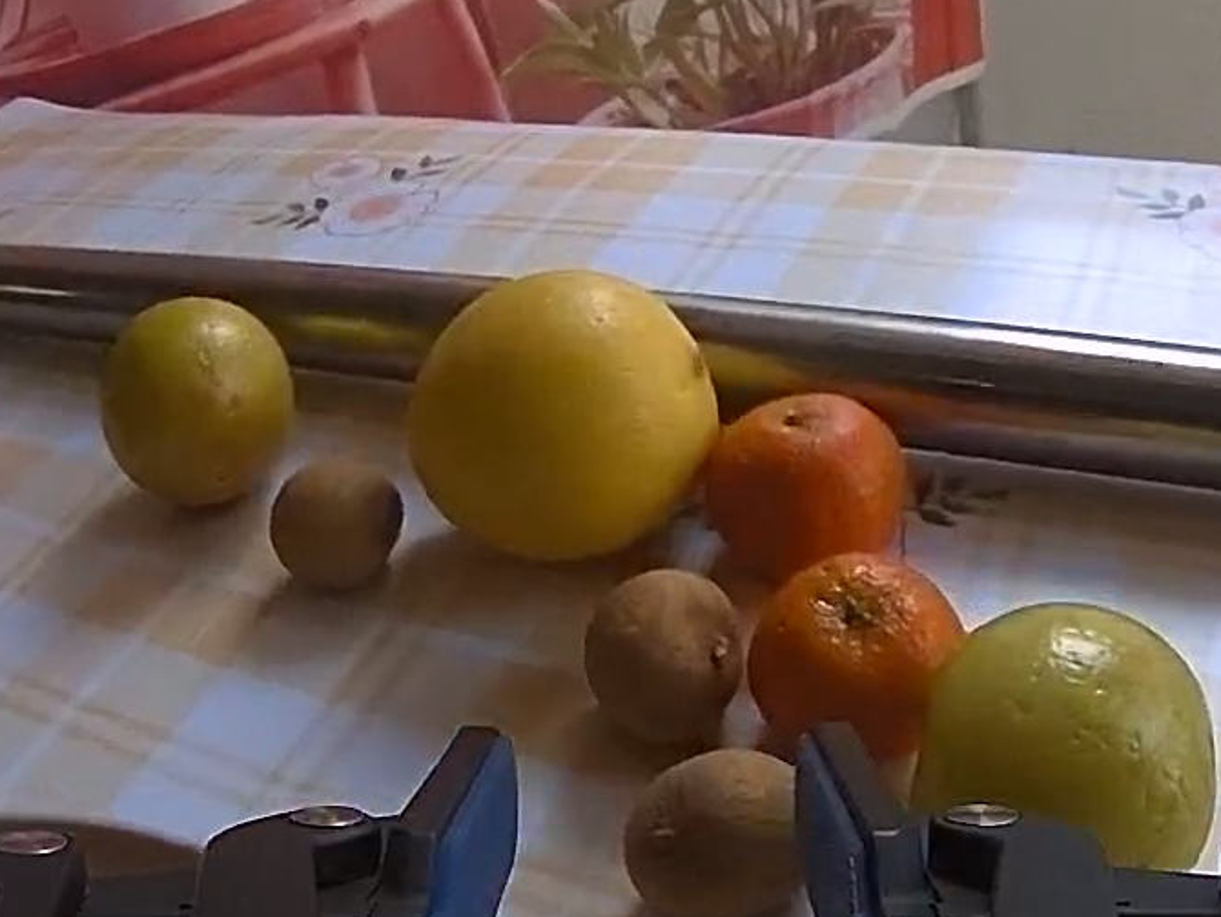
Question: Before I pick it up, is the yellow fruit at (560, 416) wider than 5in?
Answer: no

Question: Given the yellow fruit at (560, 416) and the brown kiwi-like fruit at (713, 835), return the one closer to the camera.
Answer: the brown kiwi-like fruit

